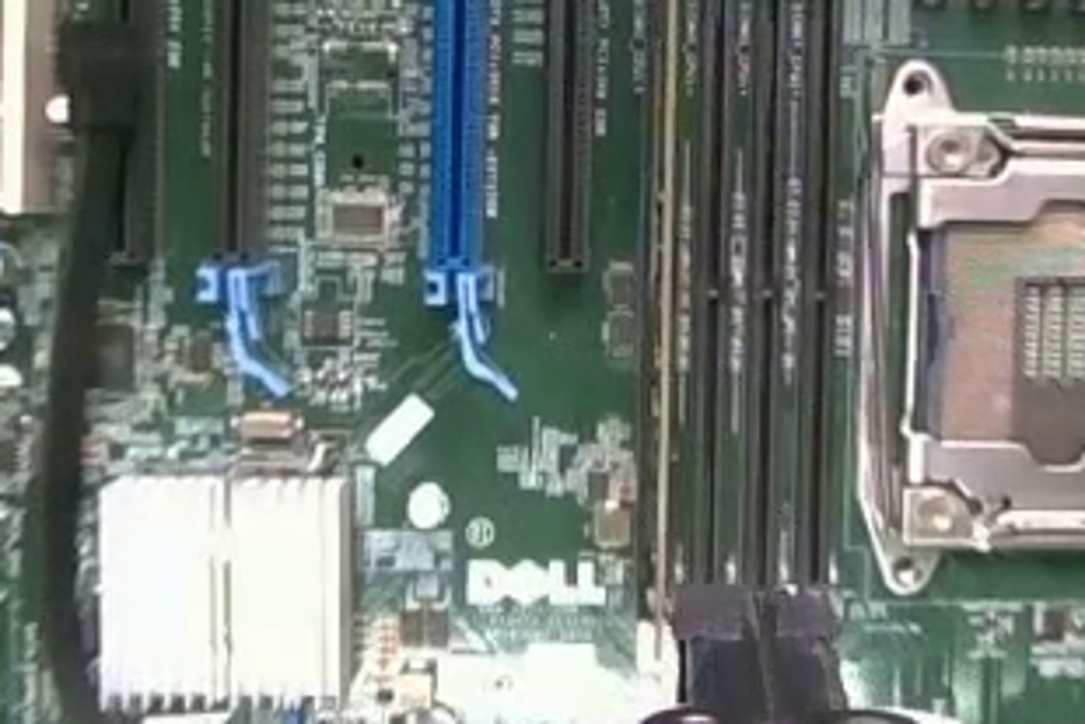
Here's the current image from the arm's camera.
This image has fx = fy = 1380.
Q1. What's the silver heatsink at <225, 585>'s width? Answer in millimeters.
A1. 47 mm.

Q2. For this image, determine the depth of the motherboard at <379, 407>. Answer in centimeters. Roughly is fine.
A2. 26 cm.

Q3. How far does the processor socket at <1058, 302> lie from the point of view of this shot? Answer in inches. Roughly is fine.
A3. 11 in.

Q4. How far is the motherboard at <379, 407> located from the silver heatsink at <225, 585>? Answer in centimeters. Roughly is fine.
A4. 4 cm.

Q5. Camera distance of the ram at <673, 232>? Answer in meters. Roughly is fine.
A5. 0.27 m.

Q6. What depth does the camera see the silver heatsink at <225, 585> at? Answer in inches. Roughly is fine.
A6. 10 in.

